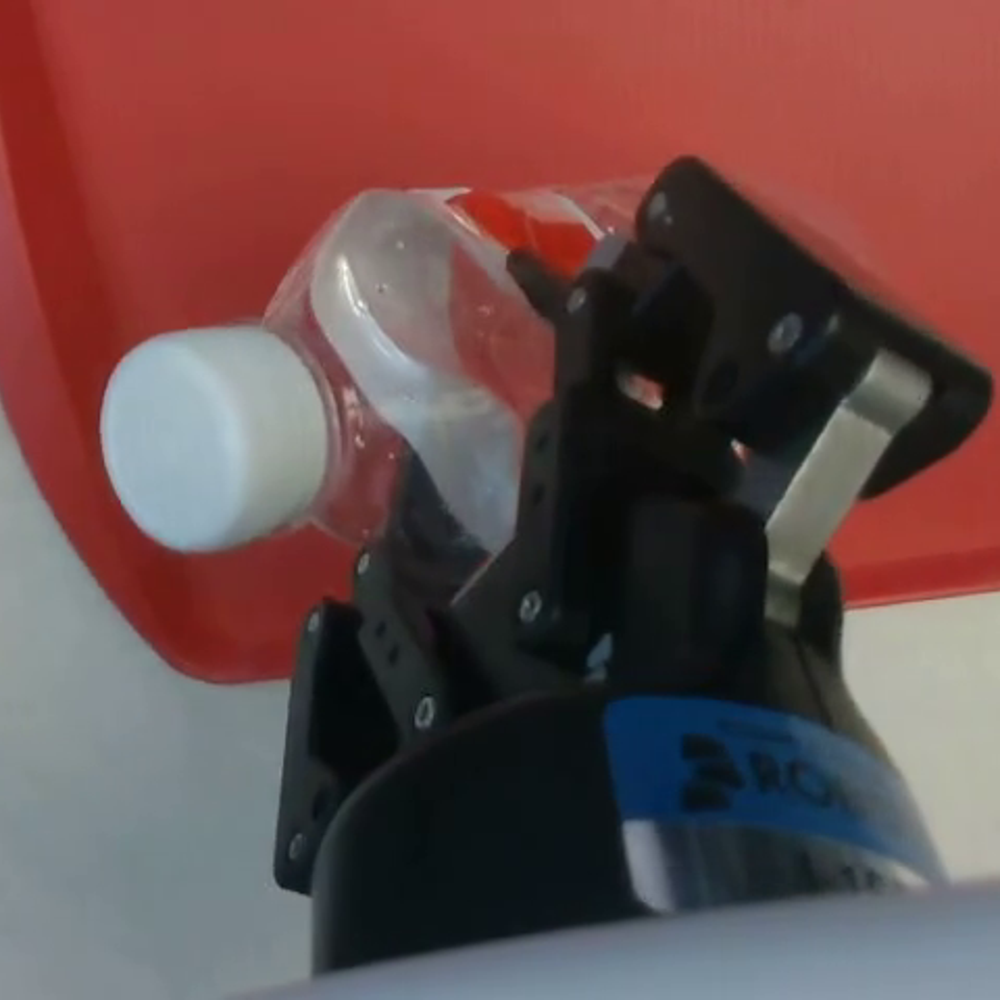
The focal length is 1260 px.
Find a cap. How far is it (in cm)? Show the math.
Location: (213, 436)
Endpoints: (104, 451), (327, 426)
Size in pixels = √((327 - 104)² + (451 - 426)²) = 224 px
Real size ≈ 4.4 cm
Depth = focal length · real size / size in pixels = 1260 · 4.4 / 224 = 24.8 cm
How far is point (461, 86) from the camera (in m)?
0.384
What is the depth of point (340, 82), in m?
0.385
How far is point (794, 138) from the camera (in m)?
0.379
